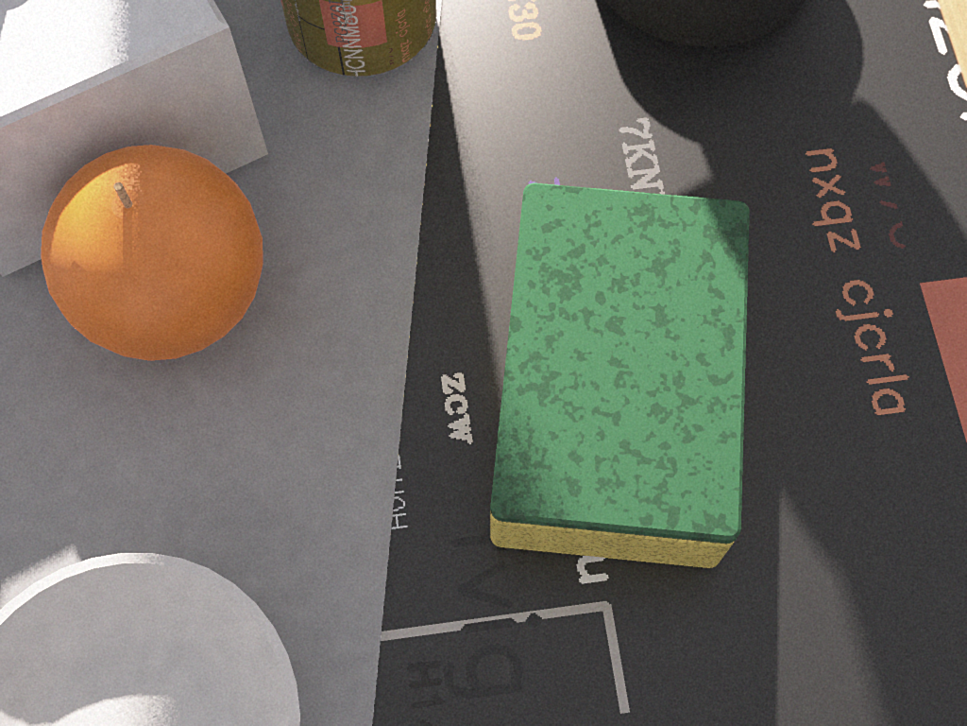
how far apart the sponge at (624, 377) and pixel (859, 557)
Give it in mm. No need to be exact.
around 92 mm
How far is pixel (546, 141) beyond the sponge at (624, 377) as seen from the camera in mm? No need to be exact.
around 72 mm
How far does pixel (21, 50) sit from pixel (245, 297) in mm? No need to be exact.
around 93 mm
